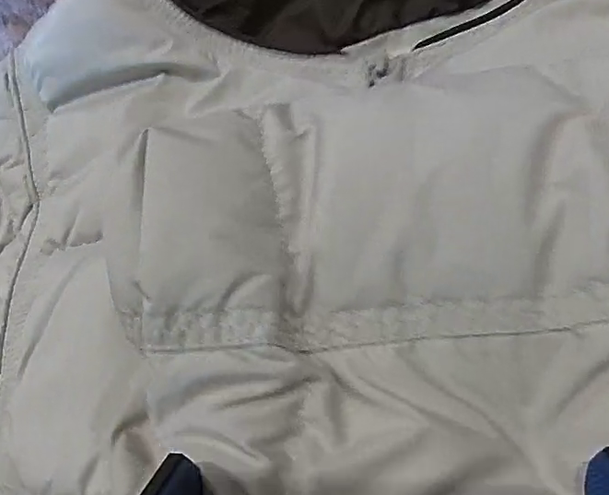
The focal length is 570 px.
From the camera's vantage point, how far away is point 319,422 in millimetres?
124

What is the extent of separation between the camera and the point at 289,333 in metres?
0.138

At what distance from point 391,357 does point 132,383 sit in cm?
8.1

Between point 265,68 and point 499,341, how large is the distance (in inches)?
5.54

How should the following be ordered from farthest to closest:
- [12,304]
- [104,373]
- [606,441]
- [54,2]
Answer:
[54,2] → [12,304] → [104,373] → [606,441]

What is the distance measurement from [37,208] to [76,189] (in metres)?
0.026

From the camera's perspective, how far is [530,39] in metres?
0.181

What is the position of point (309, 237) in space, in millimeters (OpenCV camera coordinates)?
(1, -3, 147)

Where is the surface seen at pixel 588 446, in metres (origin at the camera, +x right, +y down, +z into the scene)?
(0.060, 0.042, 0.105)

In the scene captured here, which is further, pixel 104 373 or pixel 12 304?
pixel 12 304

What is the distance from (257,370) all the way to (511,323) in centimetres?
6.1

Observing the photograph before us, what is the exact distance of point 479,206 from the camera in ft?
0.440

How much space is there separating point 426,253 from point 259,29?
136 mm

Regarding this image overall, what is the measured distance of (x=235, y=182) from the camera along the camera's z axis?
0.157 meters

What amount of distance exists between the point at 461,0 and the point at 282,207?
0.379 ft

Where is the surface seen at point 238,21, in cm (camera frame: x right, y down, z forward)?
(-3.0, -9.4, 22.4)

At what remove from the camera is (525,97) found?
0.495 ft

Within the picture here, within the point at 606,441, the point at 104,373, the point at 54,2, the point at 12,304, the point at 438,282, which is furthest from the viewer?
the point at 54,2

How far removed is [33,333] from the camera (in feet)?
0.617

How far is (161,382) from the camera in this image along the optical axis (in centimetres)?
14.1

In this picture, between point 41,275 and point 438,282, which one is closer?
point 438,282

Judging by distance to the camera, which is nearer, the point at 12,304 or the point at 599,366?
the point at 599,366

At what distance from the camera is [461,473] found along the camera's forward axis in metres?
0.107
